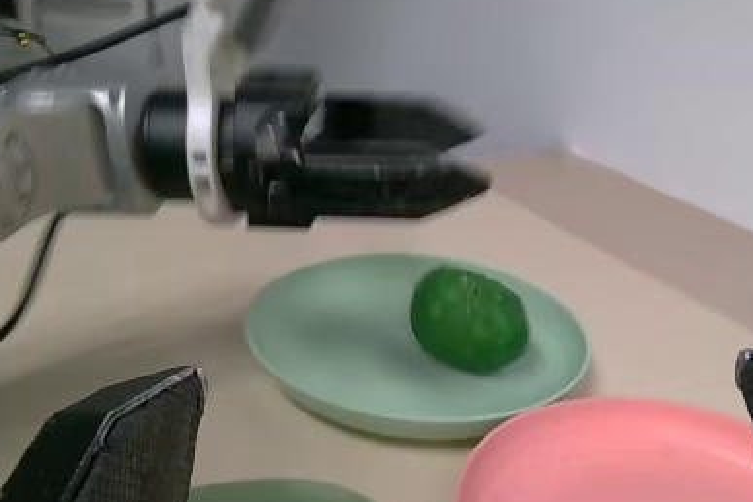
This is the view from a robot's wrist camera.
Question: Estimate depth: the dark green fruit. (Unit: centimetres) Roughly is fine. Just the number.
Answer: 42

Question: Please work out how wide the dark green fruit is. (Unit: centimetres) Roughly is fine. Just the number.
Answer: 7

